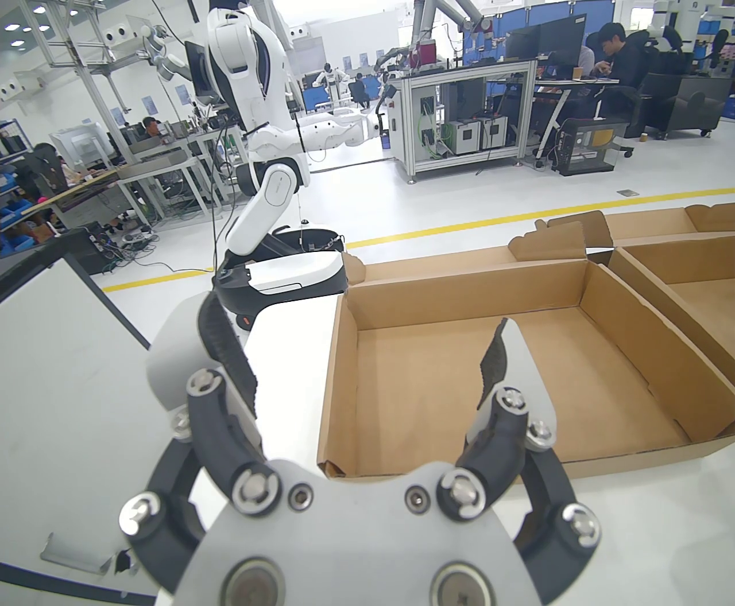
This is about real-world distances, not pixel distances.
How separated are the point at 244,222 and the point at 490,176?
2448 millimetres

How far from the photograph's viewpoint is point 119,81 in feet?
12.548

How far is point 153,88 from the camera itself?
3.926 metres

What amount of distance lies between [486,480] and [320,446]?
16.5cm

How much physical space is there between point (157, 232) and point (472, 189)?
3463 mm

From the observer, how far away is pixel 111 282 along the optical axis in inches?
94.77

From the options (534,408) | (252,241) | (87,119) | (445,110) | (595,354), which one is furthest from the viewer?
(87,119)

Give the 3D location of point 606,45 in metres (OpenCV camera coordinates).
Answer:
(2.144, -2.269, 2.044)

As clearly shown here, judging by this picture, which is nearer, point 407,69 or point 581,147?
point 581,147

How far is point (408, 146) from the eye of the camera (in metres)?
2.670

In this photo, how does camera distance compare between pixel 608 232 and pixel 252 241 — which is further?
pixel 252 241

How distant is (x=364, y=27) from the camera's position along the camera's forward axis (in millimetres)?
3823

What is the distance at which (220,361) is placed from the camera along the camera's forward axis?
87 mm

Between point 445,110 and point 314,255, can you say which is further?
point 445,110

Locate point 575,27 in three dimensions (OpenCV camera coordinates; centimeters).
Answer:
(176.6, -227.5, 193.7)

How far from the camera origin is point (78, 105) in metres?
3.535

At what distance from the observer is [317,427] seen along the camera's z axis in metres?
0.300

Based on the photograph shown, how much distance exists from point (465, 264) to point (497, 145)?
2.939 meters

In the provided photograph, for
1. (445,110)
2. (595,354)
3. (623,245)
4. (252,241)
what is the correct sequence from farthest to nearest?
(445,110) > (252,241) > (623,245) > (595,354)

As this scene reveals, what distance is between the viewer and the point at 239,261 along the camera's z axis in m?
1.426

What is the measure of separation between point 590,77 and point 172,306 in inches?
153.09

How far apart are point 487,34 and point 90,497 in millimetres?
3962

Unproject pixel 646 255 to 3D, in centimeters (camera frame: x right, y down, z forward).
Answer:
(37.9, -6.8, 33.4)
